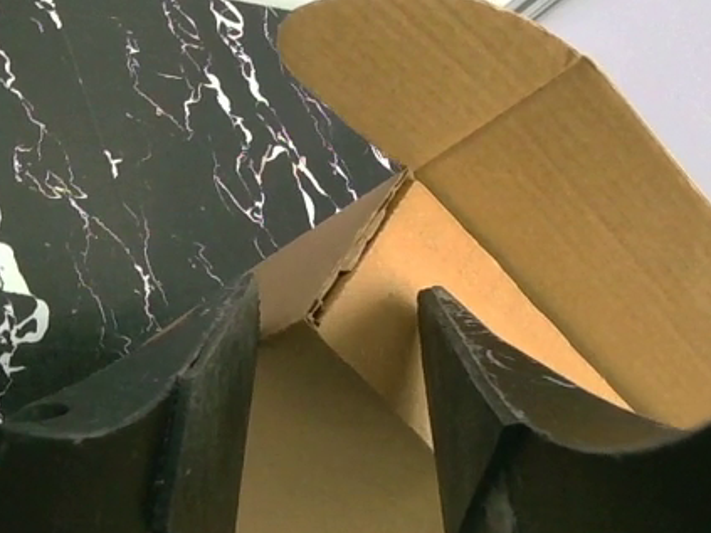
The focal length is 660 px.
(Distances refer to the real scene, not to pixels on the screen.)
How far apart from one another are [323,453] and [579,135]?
0.09 m

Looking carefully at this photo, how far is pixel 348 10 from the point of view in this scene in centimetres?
14.0

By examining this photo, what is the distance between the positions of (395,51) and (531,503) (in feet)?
0.35

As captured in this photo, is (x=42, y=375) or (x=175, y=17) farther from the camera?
(x=175, y=17)

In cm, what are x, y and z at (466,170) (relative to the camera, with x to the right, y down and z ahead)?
(2.8, -2.4, 16.3)

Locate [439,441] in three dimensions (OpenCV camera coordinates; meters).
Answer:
(0.015, 0.032, 0.123)

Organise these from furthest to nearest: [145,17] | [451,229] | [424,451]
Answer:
[145,17], [451,229], [424,451]

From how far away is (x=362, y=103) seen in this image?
0.514 feet

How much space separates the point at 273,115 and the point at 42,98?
15.6 cm

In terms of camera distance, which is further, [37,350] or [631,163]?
[37,350]

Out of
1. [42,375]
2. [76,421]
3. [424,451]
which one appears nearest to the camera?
[76,421]

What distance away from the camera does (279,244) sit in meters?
0.40

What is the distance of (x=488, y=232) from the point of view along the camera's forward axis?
17.3 centimetres

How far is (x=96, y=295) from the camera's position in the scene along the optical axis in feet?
0.99

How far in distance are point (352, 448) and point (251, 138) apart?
0.985ft

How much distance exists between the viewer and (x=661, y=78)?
2.240 ft

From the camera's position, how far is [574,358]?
0.18 metres

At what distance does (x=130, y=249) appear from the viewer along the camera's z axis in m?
0.32

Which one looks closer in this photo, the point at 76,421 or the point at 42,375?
the point at 76,421

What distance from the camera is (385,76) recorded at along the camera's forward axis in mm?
149

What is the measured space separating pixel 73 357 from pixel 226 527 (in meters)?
0.20

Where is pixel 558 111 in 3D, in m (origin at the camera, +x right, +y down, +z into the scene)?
(0.045, -0.035, 0.144)
